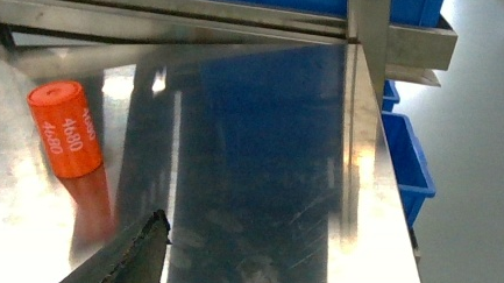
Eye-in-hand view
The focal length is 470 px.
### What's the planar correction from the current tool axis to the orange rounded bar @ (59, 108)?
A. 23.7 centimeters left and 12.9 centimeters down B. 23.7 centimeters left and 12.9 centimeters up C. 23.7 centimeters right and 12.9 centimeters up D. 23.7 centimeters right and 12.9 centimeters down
A. 23.7 centimeters left and 12.9 centimeters down

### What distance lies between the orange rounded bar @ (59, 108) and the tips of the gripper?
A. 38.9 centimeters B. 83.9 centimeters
A. 38.9 centimeters

